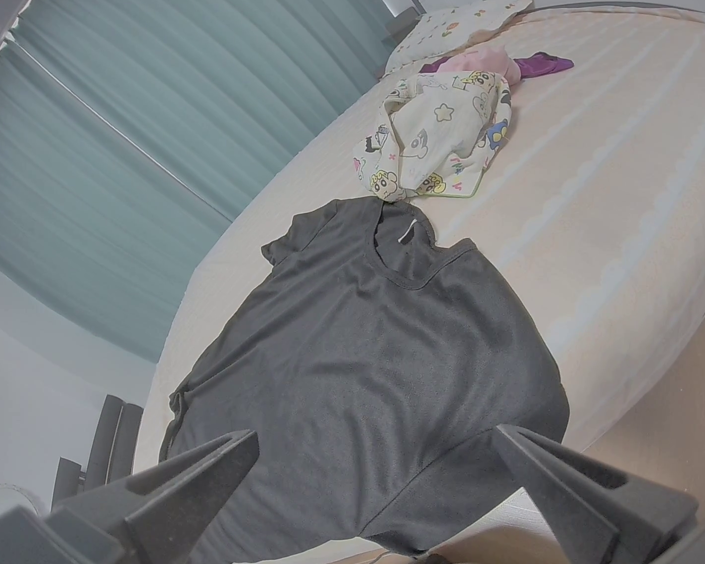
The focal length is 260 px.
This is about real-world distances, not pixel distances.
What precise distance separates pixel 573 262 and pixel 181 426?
2.048 ft

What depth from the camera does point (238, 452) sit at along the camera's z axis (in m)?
0.07

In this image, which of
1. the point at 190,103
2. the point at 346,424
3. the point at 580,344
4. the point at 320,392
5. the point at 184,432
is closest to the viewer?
the point at 580,344

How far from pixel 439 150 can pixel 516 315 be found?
0.20m

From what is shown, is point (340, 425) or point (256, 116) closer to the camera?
point (340, 425)

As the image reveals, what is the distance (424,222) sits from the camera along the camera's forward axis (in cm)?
25.9

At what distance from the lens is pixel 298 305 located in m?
0.34

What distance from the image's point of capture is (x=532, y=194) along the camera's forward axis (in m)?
0.20

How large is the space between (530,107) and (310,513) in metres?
0.54

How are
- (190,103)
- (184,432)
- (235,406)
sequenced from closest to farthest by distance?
(235,406) < (184,432) < (190,103)

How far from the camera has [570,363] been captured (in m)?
0.12

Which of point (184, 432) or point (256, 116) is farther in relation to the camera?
point (256, 116)

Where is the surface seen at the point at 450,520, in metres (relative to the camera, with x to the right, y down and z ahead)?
(0.061, 0.149, 0.115)

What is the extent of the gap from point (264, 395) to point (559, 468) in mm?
299

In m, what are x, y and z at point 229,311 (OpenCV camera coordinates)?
(-0.270, 0.062, 0.535)

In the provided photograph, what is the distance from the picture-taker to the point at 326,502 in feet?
0.54

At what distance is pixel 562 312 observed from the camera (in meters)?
0.14

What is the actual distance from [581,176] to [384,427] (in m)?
0.27

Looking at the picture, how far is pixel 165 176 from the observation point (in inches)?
54.38

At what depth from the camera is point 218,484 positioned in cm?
5.8

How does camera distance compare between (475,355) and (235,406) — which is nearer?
(475,355)

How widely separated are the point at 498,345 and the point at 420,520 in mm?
128

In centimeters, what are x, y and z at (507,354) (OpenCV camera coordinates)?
(9.6, 4.4, 13.8)
